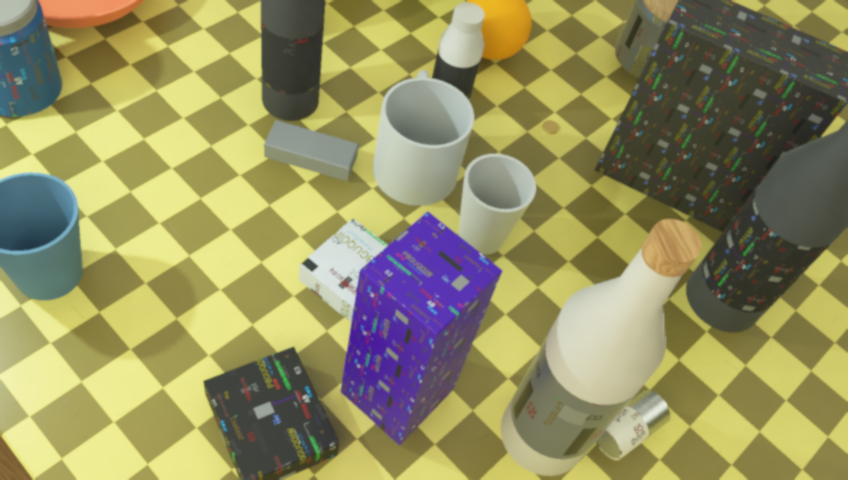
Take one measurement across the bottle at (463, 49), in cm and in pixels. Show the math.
Physical size ≈ 4.3 cm
Edges: (439, 44), (481, 54)
Size in pixels = √((481 − 439)² + (54 − 44)²) = 43 px
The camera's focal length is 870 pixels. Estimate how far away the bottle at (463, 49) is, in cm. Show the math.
Distance = focal length × physical size ÷ size in pixels = 870 × 4.3 ÷ 43 = 87.0 cm
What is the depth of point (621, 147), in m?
0.89
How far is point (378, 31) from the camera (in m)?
1.00
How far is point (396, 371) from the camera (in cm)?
64.2
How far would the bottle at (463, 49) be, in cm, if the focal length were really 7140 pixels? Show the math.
Distance = focal length × physical size ÷ size in pixels = 7140 × 4.3 ÷ 43 = 714.0 cm
